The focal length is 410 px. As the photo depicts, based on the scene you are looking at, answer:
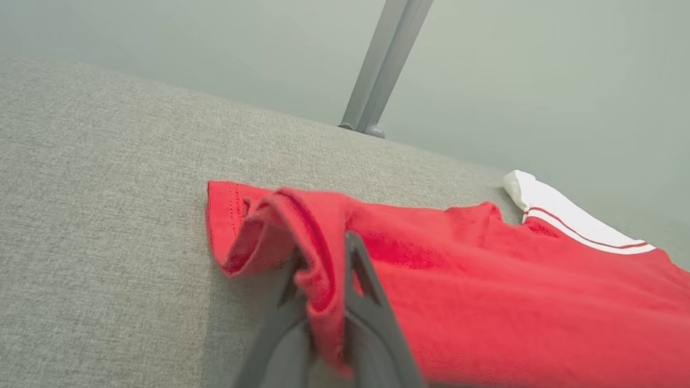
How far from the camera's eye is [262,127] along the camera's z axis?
1.076ft

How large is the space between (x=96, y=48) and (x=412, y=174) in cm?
46.8

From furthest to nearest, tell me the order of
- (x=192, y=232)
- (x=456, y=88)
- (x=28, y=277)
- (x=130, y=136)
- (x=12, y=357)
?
(x=456, y=88) > (x=130, y=136) > (x=192, y=232) > (x=28, y=277) > (x=12, y=357)

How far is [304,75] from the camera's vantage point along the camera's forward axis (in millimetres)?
596

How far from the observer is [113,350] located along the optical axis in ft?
0.495

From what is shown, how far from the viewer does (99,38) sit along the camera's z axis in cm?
53.3

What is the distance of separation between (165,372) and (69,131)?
17.3cm

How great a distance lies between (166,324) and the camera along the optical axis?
16.7 cm

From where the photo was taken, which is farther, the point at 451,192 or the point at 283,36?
the point at 283,36

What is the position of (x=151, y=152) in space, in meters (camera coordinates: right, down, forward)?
(-0.121, -0.026, 0.253)

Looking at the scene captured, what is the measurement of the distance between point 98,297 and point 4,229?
0.058m

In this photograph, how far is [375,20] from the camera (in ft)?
1.869

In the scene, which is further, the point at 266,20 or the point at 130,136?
the point at 266,20

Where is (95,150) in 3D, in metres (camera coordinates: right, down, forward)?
(-0.149, -0.027, 0.237)

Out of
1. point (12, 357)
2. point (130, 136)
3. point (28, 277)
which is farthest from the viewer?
point (130, 136)

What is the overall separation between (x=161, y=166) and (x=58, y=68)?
0.140 metres

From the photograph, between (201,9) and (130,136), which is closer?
(130,136)

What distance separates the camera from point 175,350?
6.29 inches

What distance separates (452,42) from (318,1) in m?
0.201

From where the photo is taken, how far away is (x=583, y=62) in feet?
2.157

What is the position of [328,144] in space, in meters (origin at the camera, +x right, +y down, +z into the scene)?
(-0.014, -0.041, 0.341)

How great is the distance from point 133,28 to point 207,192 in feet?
1.358

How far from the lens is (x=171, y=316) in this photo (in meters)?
0.171
